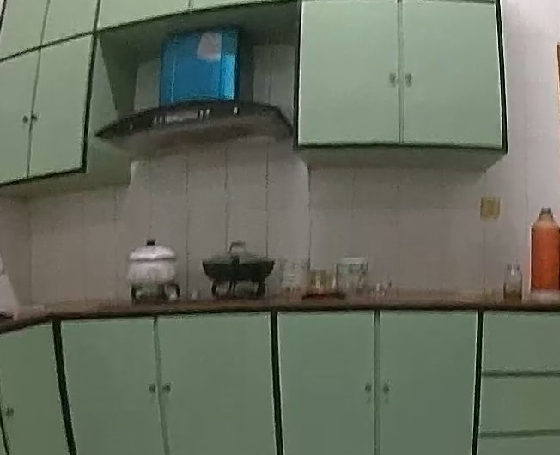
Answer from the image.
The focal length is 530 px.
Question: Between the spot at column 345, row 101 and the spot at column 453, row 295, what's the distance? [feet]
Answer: 2.8 feet

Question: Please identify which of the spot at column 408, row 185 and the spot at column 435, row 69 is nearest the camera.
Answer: The spot at column 435, row 69

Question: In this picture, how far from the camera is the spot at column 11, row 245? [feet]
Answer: 8.3 feet

